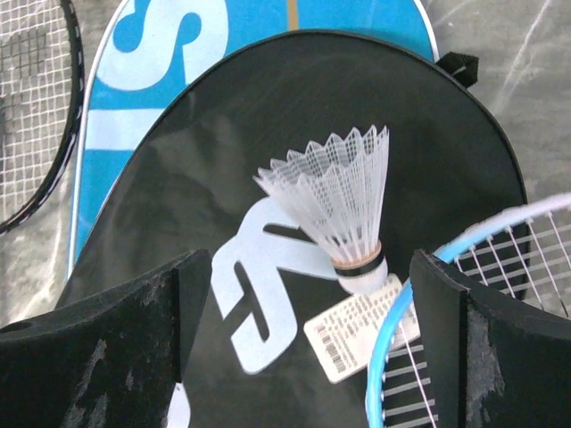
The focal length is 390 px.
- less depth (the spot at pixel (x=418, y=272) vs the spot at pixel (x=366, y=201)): the spot at pixel (x=418, y=272)
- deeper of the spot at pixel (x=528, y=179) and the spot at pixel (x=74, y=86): the spot at pixel (x=74, y=86)
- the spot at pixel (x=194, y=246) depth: 233 millimetres
